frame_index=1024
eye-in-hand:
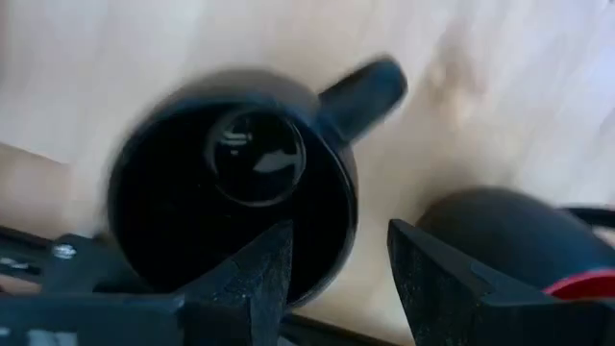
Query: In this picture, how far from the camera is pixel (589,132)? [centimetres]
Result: I'd estimate 22.8 centimetres.
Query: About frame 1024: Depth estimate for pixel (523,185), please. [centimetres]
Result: That's 23.6 centimetres.
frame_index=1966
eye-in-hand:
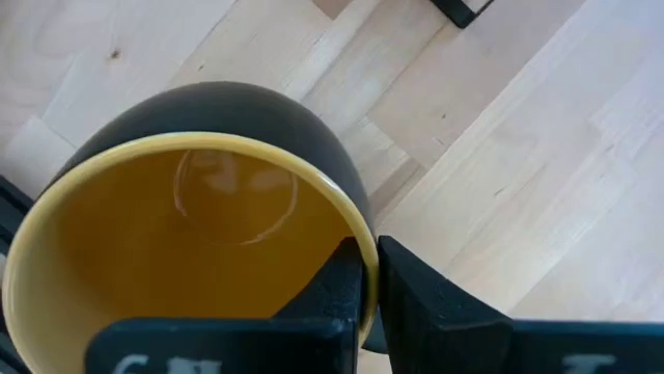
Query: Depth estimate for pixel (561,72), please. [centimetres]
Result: Looks like 18.4 centimetres.
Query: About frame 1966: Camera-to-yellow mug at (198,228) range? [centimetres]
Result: 15.8 centimetres.
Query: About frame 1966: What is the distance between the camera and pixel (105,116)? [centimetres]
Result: Maybe 18.5 centimetres.
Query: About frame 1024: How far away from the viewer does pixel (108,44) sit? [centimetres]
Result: Roughly 17.8 centimetres from the viewpoint.
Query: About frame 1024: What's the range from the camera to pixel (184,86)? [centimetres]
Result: Estimated at 18.9 centimetres.
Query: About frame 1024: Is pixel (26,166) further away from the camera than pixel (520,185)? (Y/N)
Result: N
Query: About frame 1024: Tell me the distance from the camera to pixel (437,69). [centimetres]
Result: That's 20.2 centimetres.
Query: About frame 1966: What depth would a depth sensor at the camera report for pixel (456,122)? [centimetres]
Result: The depth is 18.6 centimetres.
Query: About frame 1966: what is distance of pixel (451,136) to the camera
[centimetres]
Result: Estimated at 18.7 centimetres.
